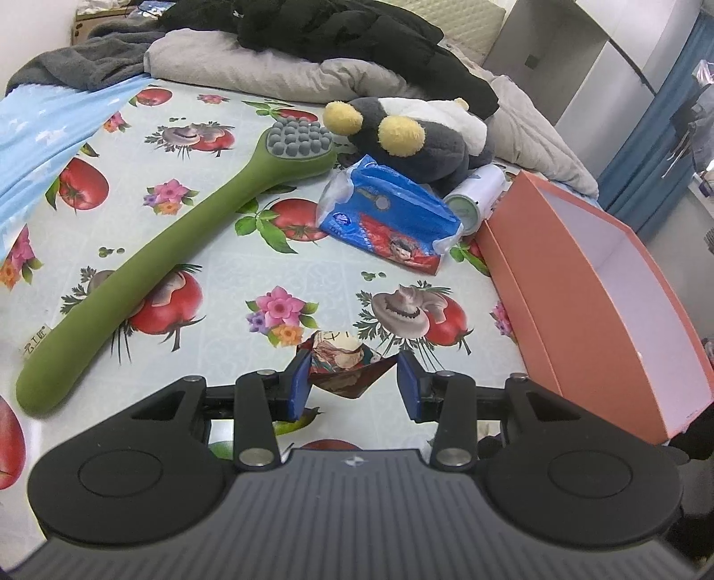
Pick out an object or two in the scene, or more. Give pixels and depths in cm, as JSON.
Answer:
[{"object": "long green massage brush", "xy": [178, 249], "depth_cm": 24.8}, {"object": "patterned tablecloth", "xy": [222, 312], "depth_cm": 24.9}, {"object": "white spray can", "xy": [475, 196], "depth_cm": 40.6}, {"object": "grey duvet", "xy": [277, 75], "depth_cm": 51.5}, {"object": "black jacket", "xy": [357, 35], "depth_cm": 53.5}, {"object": "small printed packet", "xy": [341, 364], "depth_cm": 15.2}]

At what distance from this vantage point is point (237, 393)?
0.291 ft

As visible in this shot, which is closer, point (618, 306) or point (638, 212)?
point (618, 306)

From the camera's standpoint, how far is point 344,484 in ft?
0.172

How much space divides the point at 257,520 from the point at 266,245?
287mm

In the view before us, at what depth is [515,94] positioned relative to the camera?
1.068 m

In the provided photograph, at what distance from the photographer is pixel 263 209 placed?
1.118ft

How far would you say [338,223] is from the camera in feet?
1.134

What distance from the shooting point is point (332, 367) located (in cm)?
14.9

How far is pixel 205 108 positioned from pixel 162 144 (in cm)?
12.2

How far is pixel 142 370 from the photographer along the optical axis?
193 mm

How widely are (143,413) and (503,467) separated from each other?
8.8cm

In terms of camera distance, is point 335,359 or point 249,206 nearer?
point 335,359

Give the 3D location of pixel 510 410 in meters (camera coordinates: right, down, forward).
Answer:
(0.044, 0.037, 0.083)

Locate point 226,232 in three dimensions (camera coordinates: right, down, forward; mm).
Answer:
(-125, -46, 304)

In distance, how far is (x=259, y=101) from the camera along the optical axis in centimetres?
50.2

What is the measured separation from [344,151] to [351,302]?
0.916 feet
